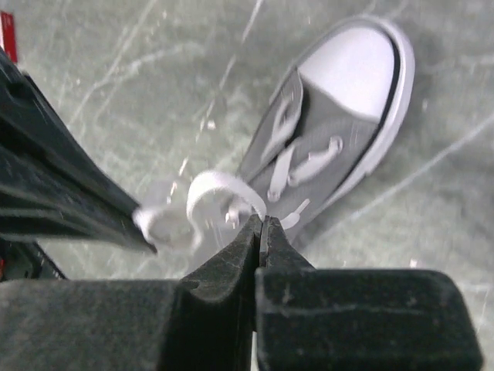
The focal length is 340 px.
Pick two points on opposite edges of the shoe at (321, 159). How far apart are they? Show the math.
Real span ≈ 8.2 cm
Edges: (266, 112), (354, 187)
Span in pixels = √((354 − 266)² + (187 − 112)²) = 116 px
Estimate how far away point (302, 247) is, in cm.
26.4
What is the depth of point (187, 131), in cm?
31.7
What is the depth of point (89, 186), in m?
0.135
